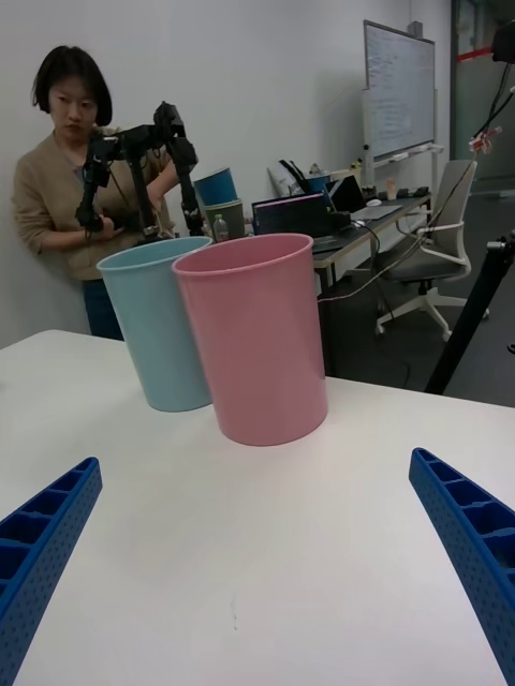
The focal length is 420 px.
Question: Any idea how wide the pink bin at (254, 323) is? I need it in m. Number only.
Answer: 0.140

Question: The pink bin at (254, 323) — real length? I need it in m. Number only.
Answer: 0.266

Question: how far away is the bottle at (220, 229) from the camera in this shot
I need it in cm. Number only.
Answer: 156.9

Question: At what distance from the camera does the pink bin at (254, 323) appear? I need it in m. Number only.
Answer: 0.433

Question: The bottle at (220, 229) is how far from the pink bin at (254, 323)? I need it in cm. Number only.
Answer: 121.3

